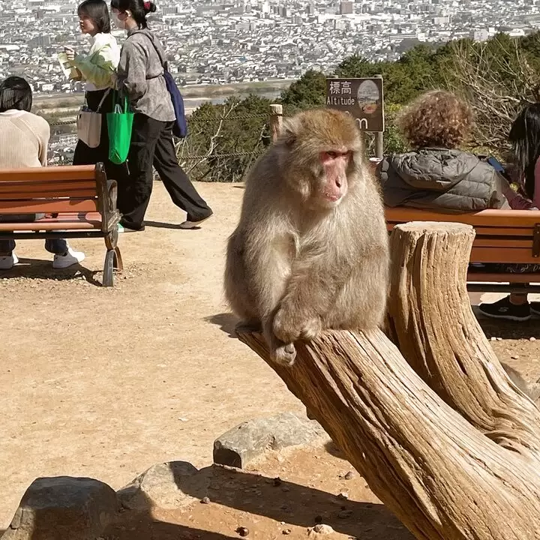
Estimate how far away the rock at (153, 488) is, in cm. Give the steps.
Edge pixels: (117, 491), (195, 484)
Actual span ≈ 30.3 cm
Span in pixels = √((195 − 117)² + (491 − 484)²) = 78 px
Focal length ≈ 900 px
Depth = focal length × actual span ÷ span in pixels = 900 × 30.3 ÷ 78 = 349.6 cm
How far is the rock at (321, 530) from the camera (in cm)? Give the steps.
Edge pixels: (311, 529), (333, 529)
Actual span ≈ 7.8 cm
Span in pixels = 333 − 311 = 22 px
Depth = focal length × actual span ÷ span in pixels = 900 × 7.8 ÷ 22 = 319.1 cm
